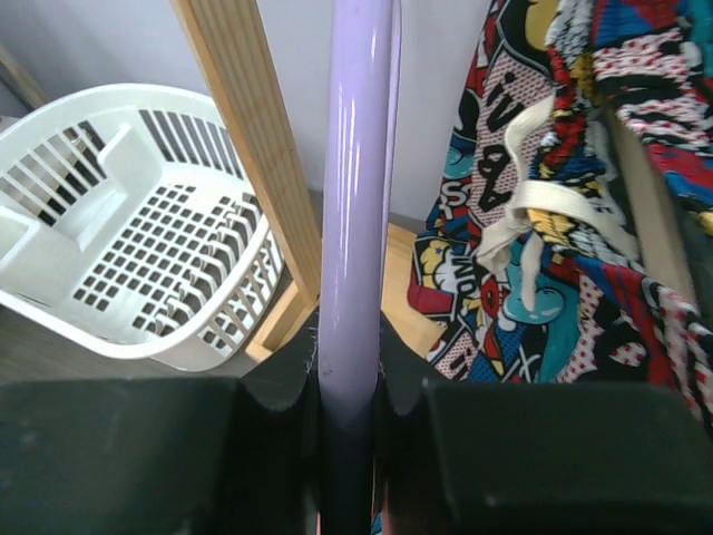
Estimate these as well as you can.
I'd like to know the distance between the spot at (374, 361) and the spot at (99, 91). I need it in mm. around 665 mm
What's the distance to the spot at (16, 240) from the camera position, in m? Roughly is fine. around 0.57 m
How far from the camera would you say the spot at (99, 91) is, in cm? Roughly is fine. around 59 cm
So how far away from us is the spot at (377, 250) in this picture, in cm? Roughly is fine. around 8 cm
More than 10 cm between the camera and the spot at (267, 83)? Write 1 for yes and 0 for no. 1
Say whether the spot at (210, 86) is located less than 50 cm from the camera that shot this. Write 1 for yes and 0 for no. 1
